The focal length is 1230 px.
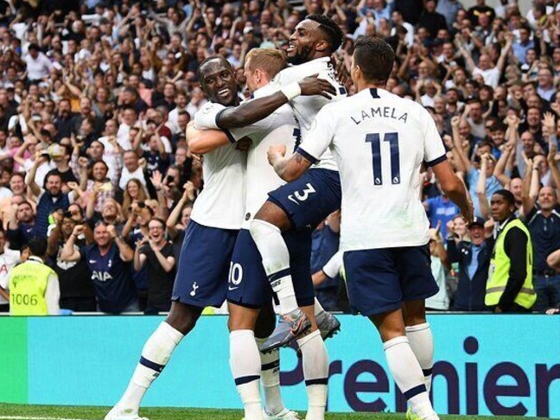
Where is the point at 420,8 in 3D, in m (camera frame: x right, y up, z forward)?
(2.29, 3.29, 20.16)

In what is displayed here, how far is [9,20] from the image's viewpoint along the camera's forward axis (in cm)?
2776

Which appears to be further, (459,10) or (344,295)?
(459,10)

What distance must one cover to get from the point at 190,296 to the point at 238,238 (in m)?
0.47

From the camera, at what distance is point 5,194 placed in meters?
17.9

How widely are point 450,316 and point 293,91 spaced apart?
495 centimetres

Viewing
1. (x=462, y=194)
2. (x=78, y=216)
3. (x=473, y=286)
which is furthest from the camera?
(x=78, y=216)

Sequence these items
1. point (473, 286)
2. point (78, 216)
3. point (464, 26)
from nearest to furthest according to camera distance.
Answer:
point (473, 286) < point (78, 216) < point (464, 26)

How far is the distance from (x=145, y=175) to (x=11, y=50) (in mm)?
8777

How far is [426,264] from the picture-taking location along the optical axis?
23.0 ft

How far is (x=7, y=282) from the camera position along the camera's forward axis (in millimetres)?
15447

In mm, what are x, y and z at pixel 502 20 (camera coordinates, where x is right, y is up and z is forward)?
(3332, 2841, 18540)

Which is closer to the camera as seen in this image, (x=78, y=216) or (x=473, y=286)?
(x=473, y=286)

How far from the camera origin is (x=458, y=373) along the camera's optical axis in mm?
11448

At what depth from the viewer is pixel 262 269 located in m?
7.41

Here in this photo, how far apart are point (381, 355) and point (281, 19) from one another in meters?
10.4

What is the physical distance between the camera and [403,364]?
22.1 feet

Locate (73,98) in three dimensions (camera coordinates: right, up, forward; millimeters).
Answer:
(-3655, 1985, 21743)

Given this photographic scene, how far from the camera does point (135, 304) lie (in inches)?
580

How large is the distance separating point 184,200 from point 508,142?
393 centimetres

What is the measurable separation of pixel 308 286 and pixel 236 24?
14211 mm

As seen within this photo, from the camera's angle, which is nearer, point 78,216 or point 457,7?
point 78,216

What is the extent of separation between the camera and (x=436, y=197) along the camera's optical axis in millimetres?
14821
